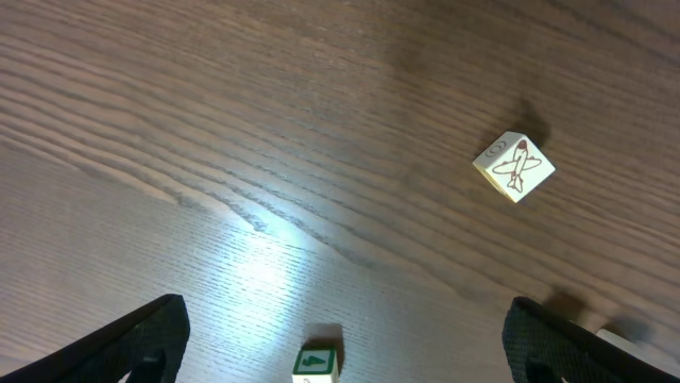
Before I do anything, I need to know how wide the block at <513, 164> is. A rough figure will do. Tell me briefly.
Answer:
Around 3 centimeters across.
